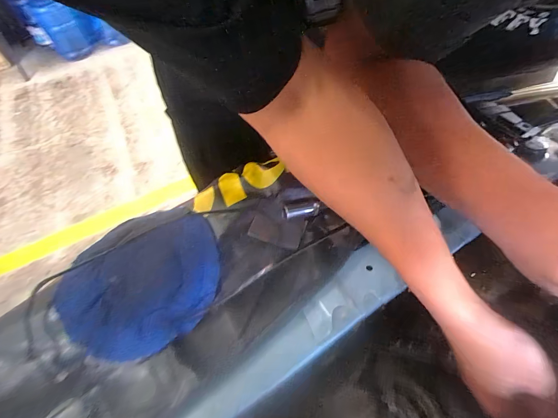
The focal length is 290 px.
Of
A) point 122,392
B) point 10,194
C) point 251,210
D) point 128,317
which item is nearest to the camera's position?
point 122,392

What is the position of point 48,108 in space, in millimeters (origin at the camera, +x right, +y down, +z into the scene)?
(-1498, -650, 1876)

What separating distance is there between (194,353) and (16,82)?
2589 mm

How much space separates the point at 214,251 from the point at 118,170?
1356mm

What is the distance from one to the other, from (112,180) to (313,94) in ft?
4.77

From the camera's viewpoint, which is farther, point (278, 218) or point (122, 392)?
point (278, 218)

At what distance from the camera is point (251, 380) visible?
288mm

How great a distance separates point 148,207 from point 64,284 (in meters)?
1.22

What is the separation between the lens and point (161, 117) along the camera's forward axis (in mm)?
1879

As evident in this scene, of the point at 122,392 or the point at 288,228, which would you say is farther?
the point at 288,228

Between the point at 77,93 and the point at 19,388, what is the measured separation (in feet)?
7.38

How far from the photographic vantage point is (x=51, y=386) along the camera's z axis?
0.964 ft

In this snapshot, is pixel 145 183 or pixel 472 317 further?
pixel 145 183

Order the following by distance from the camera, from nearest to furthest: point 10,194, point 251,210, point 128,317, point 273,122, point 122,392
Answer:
point 273,122 → point 122,392 → point 128,317 → point 251,210 → point 10,194

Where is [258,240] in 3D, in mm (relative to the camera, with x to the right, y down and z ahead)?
(-27, 41, 378)

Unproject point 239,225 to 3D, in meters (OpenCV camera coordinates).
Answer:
(-0.052, 0.022, 0.381)

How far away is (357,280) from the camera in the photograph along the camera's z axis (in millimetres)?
337

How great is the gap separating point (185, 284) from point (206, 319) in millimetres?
48

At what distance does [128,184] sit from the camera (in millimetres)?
1453

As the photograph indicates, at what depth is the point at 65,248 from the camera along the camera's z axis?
121.9 cm

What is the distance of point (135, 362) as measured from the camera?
0.30 m

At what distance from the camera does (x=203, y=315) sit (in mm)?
328

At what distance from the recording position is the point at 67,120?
179.2 cm
